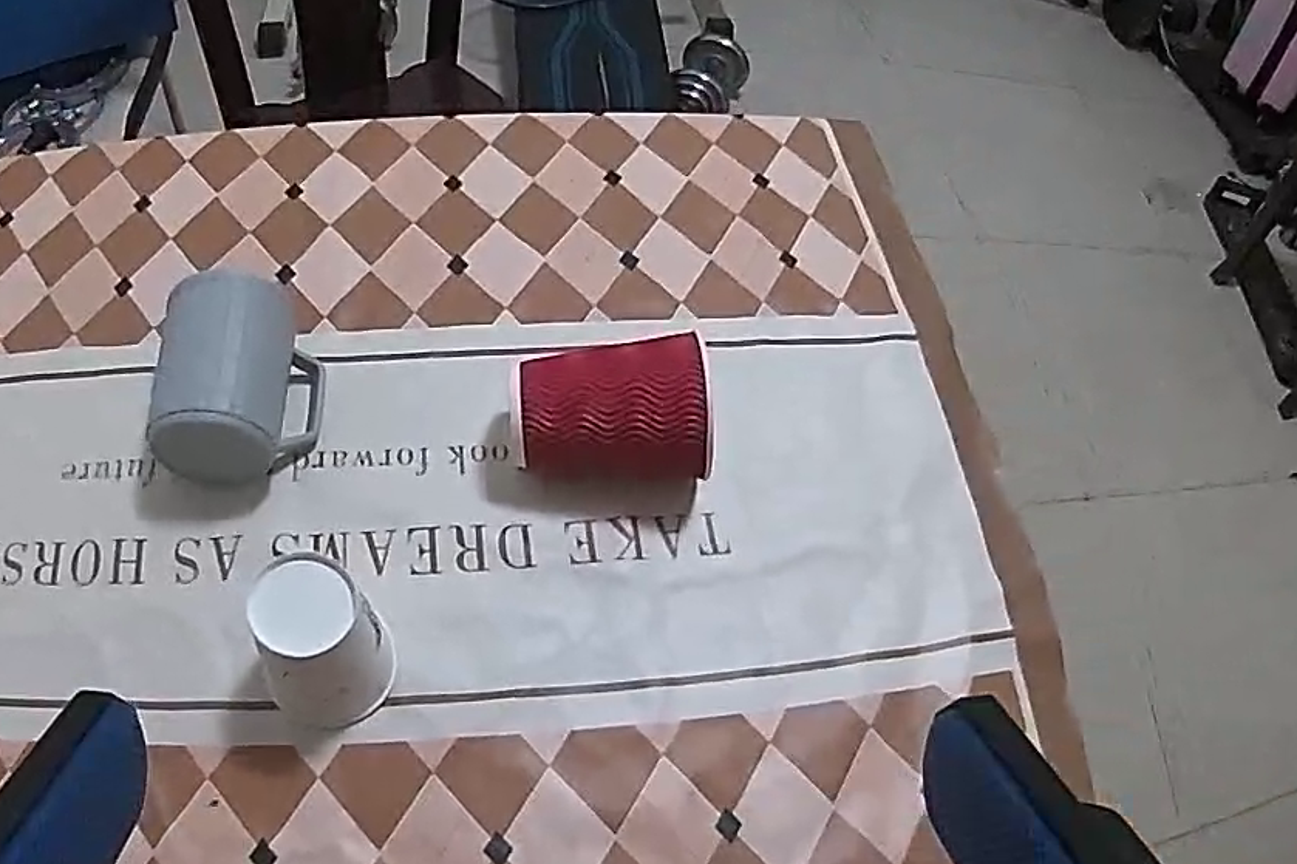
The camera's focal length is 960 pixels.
Q1. The red ribbed paper cup at pixel (x=616, y=405): which way does the white paper cup at pixel (x=317, y=640) have to move to get there, right or left?
A1. right

Q2. Please say whether the red ribbed paper cup at pixel (x=616, y=405) is too wide for gripper fingers that open to 10 cm. Reply YES or NO.
A2. NO

Q3. Does the grey mug have to move left or right to be centred horizontally in the picture?
A3. right

Q4. In the photo, compared with the white paper cup at pixel (x=317, y=640), is the red ribbed paper cup at pixel (x=616, y=405) down or up?
A4. up

Q5. The direction from the white paper cup at pixel (x=317, y=640) to the grey mug in the image: down or up?
A5. up

